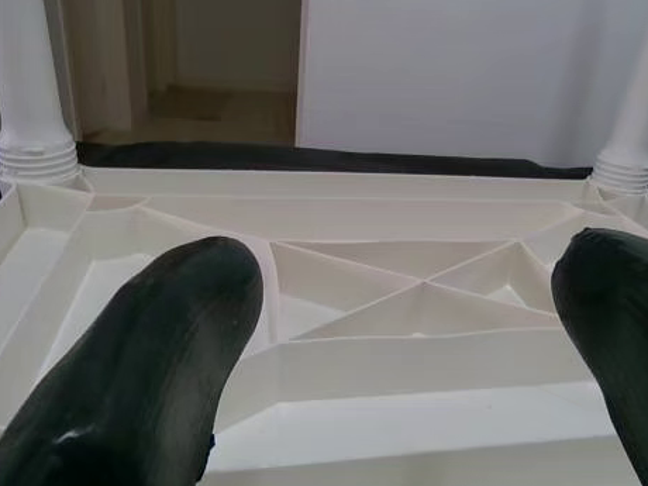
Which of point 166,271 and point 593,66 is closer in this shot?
point 166,271

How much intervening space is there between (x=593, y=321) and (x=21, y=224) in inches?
14.48

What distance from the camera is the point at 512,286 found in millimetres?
358

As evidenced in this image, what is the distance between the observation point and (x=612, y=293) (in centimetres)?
8.1

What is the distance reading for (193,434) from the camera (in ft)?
0.244

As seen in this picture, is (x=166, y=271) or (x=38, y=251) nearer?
(x=166, y=271)

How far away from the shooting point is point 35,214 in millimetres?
376

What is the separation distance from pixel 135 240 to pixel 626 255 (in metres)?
0.328

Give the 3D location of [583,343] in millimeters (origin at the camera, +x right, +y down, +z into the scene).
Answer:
(42, 16, 91)

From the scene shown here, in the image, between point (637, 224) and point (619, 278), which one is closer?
point (619, 278)

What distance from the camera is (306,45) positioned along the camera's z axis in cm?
60.5

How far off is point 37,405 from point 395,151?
1.986 ft

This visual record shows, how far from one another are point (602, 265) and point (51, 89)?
38.1 centimetres

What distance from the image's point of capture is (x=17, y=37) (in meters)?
0.366

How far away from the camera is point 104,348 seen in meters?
0.066

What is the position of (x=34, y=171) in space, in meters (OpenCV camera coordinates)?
(-0.184, -0.046, 0.378)

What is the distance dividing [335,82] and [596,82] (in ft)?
0.941

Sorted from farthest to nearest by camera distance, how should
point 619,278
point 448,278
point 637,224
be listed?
point 637,224
point 448,278
point 619,278

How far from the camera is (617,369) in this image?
79 millimetres

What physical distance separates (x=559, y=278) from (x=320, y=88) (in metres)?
0.550

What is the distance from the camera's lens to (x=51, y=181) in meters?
0.376

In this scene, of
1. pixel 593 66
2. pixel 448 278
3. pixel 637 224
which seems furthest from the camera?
pixel 593 66

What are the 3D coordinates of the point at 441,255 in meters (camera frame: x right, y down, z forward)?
(0.076, 0.008, 0.366)
